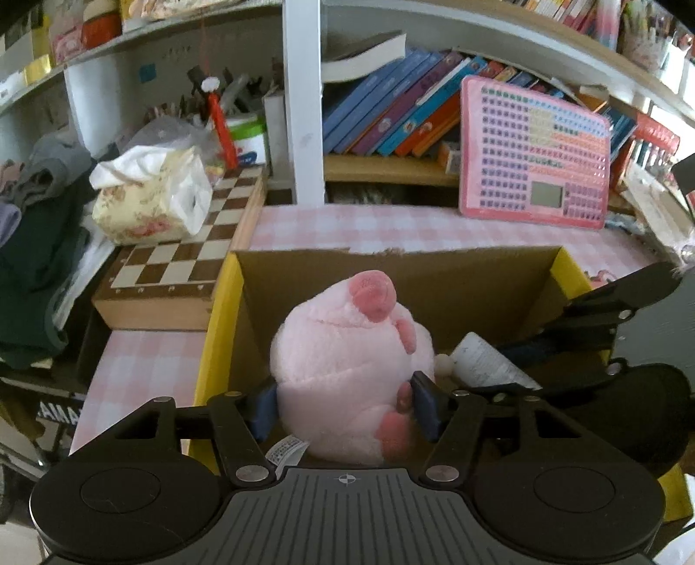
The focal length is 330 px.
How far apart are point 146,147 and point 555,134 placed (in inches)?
23.26

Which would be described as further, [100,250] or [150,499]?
[100,250]

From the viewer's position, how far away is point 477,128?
1.303ft

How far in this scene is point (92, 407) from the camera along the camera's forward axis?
224 mm

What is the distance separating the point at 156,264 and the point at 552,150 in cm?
58.0

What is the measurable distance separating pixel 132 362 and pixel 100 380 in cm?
4.3

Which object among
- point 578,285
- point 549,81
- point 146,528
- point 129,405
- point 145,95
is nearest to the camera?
point 146,528

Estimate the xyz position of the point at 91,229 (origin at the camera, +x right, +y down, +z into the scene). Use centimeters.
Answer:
(-32.7, -9.0, 30.9)

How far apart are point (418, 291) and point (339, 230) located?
21.8cm

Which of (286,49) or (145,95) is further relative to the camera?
(145,95)

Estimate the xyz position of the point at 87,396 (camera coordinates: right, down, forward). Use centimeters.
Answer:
(-25.9, 9.5, 23.2)

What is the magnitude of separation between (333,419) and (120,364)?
263 mm

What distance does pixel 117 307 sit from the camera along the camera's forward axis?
0.869ft

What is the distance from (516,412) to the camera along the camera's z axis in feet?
0.275

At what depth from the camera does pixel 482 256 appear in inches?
8.08

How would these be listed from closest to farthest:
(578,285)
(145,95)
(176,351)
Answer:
1. (578,285)
2. (176,351)
3. (145,95)

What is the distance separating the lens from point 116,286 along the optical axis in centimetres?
26.9

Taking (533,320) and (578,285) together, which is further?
(533,320)

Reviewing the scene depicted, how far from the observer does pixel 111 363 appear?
0.854 feet

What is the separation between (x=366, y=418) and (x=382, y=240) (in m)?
0.307

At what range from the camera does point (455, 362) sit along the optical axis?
0.187 metres

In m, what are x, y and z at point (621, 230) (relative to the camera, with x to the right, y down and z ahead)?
(0.567, -0.145, 0.485)

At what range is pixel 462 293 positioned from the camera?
22.8cm
